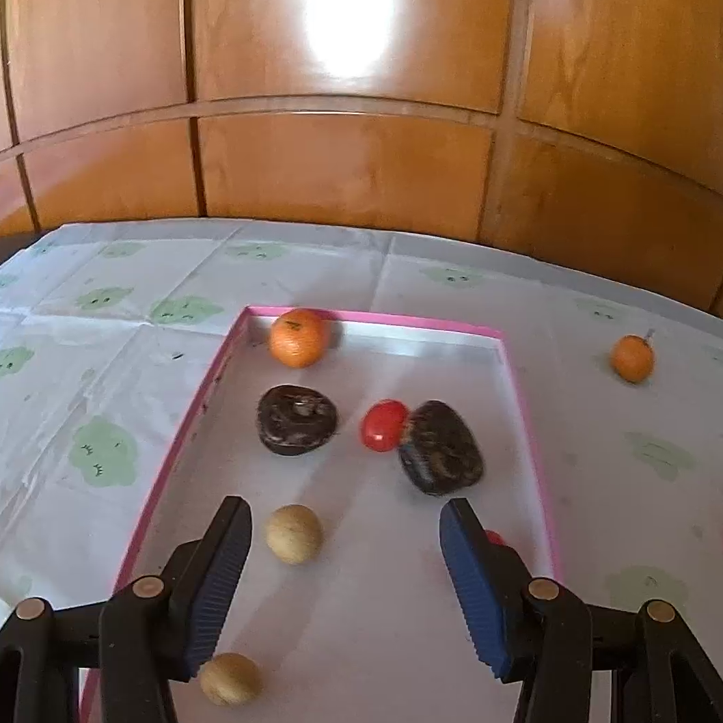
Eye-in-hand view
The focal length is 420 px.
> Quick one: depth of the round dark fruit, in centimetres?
approx. 22.4 cm
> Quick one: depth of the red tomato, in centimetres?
approx. 22.7 cm
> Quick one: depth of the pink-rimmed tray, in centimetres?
approx. 23.5 cm
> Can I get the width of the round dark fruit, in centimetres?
approx. 4.5 cm
